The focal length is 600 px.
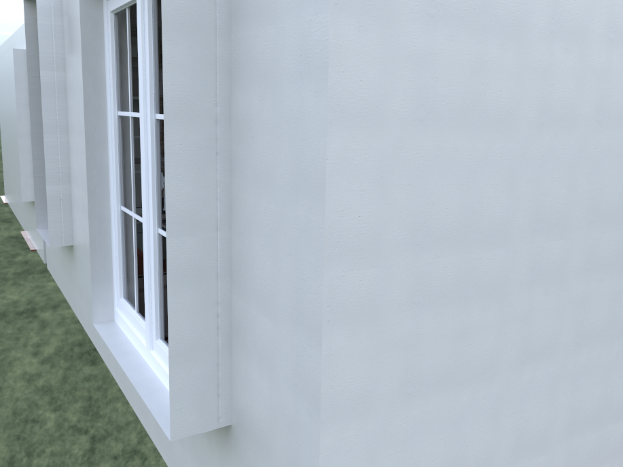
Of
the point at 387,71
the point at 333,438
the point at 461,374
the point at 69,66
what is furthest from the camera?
the point at 69,66

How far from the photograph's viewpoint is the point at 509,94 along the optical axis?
6.84ft

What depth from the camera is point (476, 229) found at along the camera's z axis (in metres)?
2.12

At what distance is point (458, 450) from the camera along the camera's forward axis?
2289mm

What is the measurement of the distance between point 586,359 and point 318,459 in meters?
1.36

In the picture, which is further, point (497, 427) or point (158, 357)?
point (158, 357)

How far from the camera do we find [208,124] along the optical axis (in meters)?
2.28

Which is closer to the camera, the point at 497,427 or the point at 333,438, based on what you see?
the point at 333,438

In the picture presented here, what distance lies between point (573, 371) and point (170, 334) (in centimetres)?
169

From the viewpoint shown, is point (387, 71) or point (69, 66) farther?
point (69, 66)

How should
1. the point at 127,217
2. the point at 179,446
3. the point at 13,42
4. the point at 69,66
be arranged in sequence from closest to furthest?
the point at 179,446, the point at 127,217, the point at 69,66, the point at 13,42

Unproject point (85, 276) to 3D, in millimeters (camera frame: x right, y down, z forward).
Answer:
(-1966, 370, 5295)

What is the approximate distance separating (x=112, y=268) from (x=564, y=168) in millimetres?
2639

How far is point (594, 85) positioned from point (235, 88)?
140 centimetres

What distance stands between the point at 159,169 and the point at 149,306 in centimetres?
70

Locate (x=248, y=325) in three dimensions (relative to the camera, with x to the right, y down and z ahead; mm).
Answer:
(-243, 353, 2342)

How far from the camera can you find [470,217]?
210 cm

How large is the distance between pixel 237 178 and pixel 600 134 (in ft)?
4.82

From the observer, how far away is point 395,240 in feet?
6.37

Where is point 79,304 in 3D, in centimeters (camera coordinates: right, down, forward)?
(-214, 65, 565)

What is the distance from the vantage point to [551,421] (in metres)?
2.56

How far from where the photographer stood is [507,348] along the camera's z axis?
7.64ft

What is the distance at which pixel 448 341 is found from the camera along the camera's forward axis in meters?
2.15
